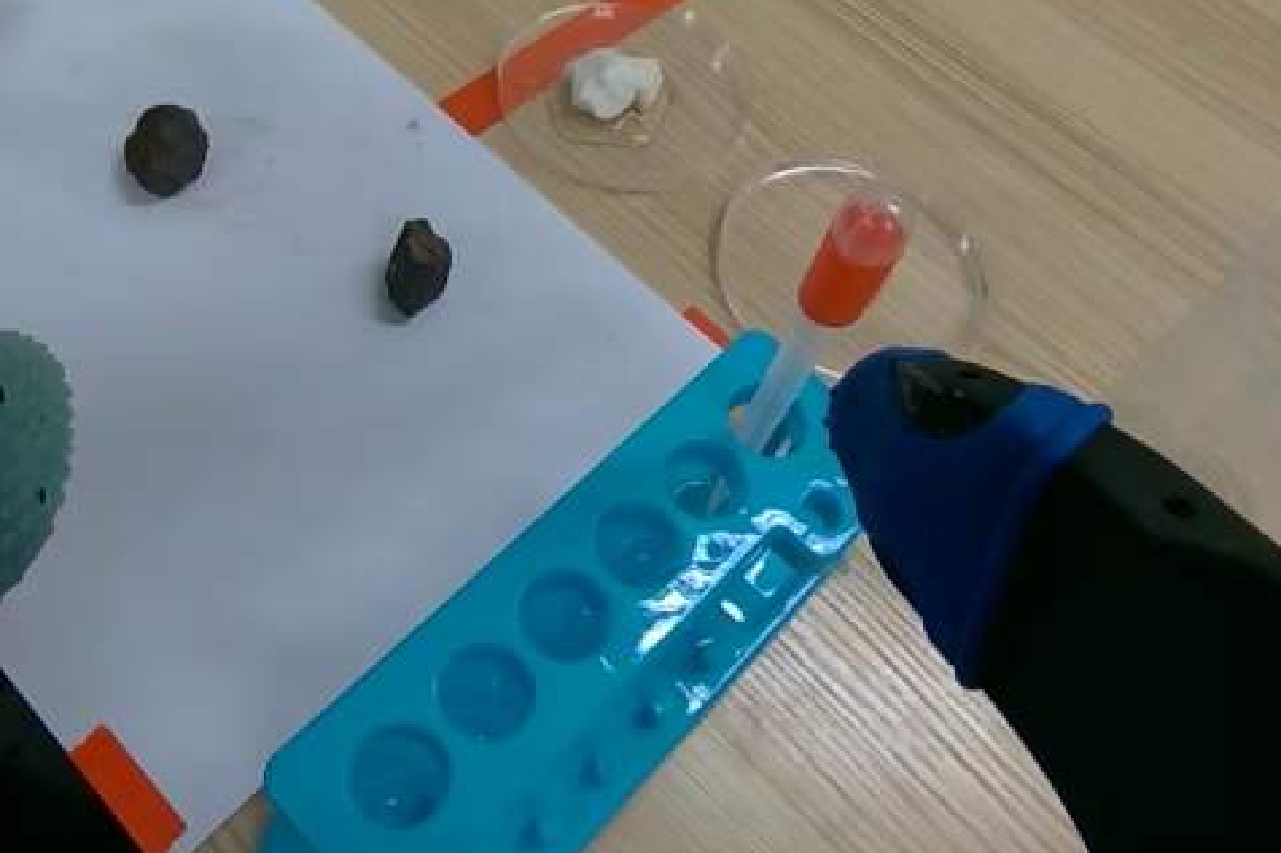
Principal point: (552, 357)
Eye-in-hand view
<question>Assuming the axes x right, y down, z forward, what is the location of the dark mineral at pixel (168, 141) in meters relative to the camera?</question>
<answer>(-0.119, -0.067, 0.326)</answer>
